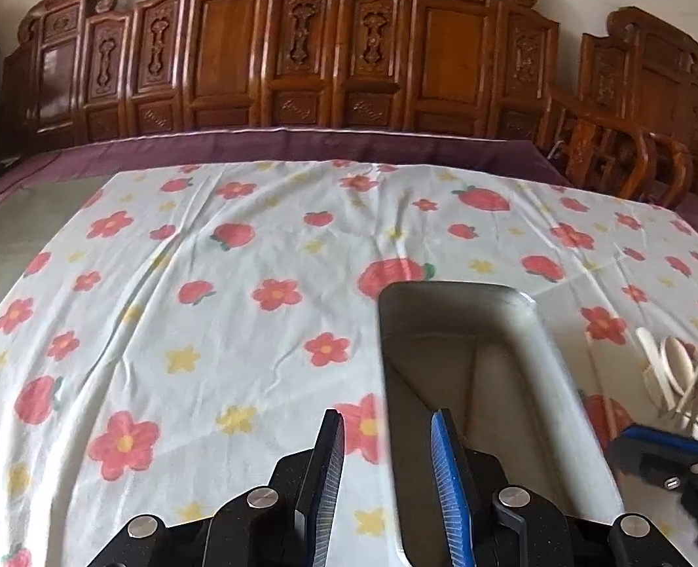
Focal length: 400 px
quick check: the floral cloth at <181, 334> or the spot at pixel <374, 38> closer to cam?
The floral cloth at <181, 334>.

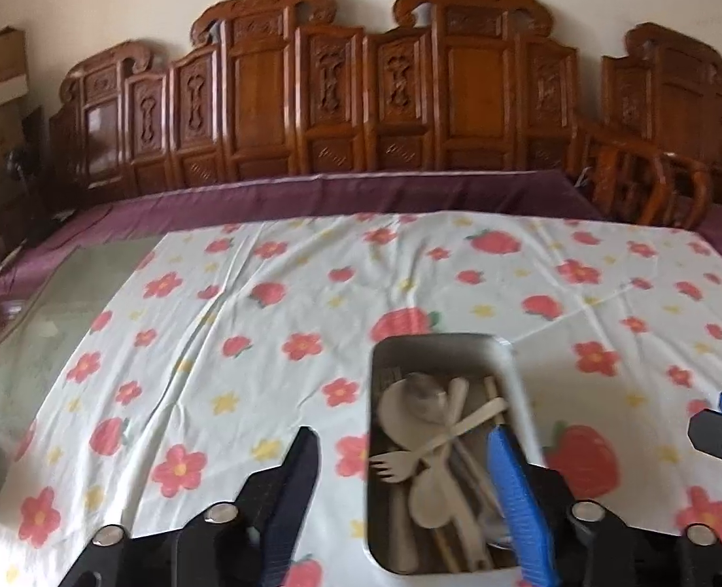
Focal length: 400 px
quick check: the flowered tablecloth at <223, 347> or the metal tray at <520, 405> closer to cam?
The metal tray.

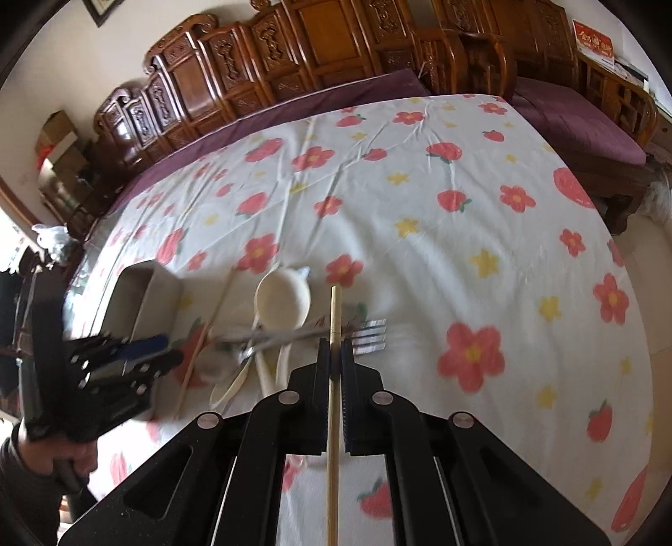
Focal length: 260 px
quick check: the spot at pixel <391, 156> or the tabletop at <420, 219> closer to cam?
The tabletop at <420, 219>.

